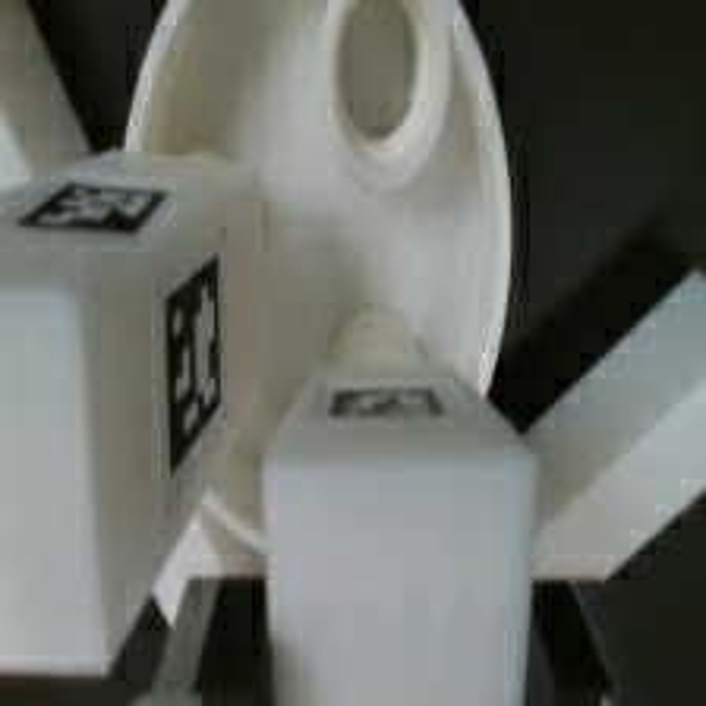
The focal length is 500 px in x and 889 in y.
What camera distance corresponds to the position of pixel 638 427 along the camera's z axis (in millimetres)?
145

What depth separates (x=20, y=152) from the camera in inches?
4.93

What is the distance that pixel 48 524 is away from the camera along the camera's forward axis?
0.078m

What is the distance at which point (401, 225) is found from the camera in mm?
158

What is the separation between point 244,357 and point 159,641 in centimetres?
9.2

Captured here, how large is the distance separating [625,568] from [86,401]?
0.188m

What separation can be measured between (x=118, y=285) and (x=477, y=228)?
0.354 ft

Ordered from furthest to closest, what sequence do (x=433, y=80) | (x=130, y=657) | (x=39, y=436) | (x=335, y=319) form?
(x=130, y=657) > (x=335, y=319) > (x=433, y=80) > (x=39, y=436)

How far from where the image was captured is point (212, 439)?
0.386ft

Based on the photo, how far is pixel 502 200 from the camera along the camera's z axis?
0.136 metres

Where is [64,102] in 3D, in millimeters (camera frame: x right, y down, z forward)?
(-83, -39, 141)

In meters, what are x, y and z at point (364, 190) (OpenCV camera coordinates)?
(0.002, -0.028, 0.156)

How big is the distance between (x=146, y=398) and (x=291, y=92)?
79 mm

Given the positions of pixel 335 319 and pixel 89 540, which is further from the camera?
pixel 335 319

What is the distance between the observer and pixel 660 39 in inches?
5.94

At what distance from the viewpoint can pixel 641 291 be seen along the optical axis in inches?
6.58

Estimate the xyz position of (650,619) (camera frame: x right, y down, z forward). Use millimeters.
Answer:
(114, 60, 195)

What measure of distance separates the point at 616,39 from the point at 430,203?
62 millimetres

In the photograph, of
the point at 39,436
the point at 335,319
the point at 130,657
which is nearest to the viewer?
the point at 39,436

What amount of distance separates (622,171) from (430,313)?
0.065 metres

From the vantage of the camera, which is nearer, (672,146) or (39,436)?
(39,436)

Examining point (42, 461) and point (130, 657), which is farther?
point (130, 657)

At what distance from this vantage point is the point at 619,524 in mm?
148
